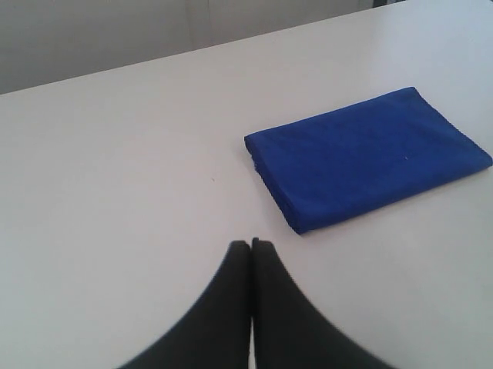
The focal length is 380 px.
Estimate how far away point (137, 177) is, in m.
0.532
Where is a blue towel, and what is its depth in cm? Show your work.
Pixel: (369, 157)
Endpoints: (266, 186), (457, 129)
Size in the image = √((457 - 266)² + (186 - 129)²) = 199 px
Physical size ≈ 29.8 cm
Depth = focal length × physical size / size in the image = 380 × 29.8 / 199 = 56.9 cm
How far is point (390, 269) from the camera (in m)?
0.422
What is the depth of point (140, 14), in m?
0.882
